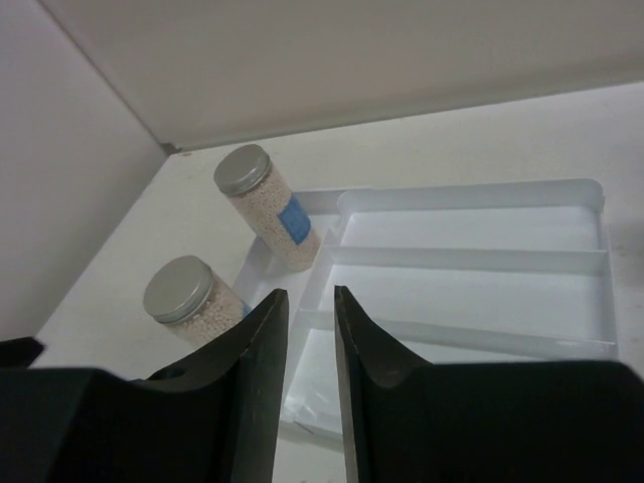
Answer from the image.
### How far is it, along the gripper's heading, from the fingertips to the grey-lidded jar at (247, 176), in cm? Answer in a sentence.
The forward distance from the fingertips along the gripper's axis to the grey-lidded jar at (247, 176) is 20.9 cm.

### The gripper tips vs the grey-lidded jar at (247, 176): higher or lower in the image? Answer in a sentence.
The gripper tips are lower in the image.

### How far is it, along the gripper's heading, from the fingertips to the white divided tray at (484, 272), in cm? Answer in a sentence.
The forward distance from the fingertips along the gripper's axis to the white divided tray at (484, 272) is 14.2 cm.

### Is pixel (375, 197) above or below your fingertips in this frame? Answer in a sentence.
Pixel (375, 197) appears above the fingertips in the frame.

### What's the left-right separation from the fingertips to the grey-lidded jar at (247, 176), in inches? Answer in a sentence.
For the fingers to line up with the grey-lidded jar at (247, 176), the hand should shift 2.6 in left.

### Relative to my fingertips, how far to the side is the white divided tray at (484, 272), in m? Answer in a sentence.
The left/right displacement of the white divided tray at (484, 272) relative to the tool tip is 0.160 m right.

